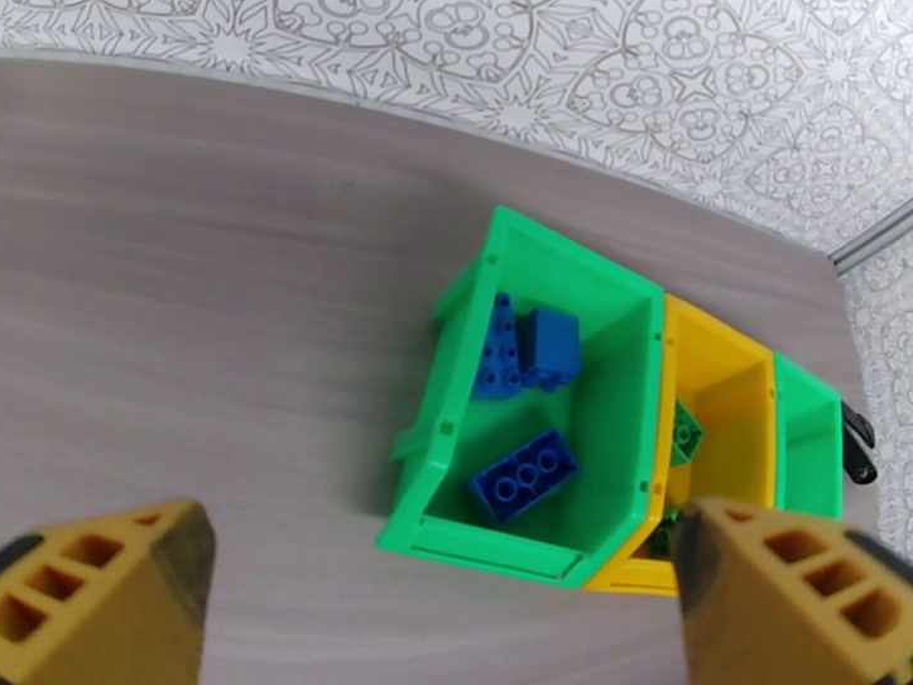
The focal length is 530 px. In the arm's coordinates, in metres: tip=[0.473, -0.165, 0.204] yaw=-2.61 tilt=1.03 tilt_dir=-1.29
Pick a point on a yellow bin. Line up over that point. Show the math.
Yellow bin: at (725, 403)
Where the gripper would land: (298, 540)
Error right in the image ≈ 0.293 m
Error up in the image ≈ 0.084 m
Image right, in the arm's axes = (cos(yaw), sin(yaw)) = (cos(-2.61), sin(-2.61)) = (-0.862, -0.507)
Image up, in the arm's axes = (-sin(yaw), cos(yaw)) = (0.507, -0.862)
Move = error right × image right + error up × image up = 0.293 × (-0.862, -0.507) + 0.084 × (0.507, -0.862) = (-0.210, -0.221) m
New position = tip + move = (0.473, -0.165) + (-0.210, -0.221) = (0.263, -0.386) m
Distance to move = √((-0.210)² + (-0.221)²) = 0.305 m
Lined up before moving (within 0.02 m)? 0.305 ≥ 0.02, so no
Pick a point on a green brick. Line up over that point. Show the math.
Green brick: at (687, 432)
Where the gripper would land: (298, 540)
Error right in the image ≈ 0.255 m
Error up in the image ≈ 0.065 m
Image right, in the arm's axes = (cos(yaw), sin(yaw)) = (cos(-2.61), sin(-2.61)) = (-0.862, -0.507)
Image up, in the arm's axes = (-sin(yaw), cos(yaw)) = (0.507, -0.862)
Move = error right × image right + error up × image up = 0.255 × (-0.862, -0.507) + 0.065 × (0.507, -0.862) = (-0.187, -0.185) m
New position = tip + move = (0.473, -0.165) + (-0.187, -0.185) = (0.286, -0.350) m
Distance to move = √((-0.187)² + (-0.185)²) = 0.263 m
Lined up before moving (within 0.02 m)? 0.263 ≥ 0.02, so no
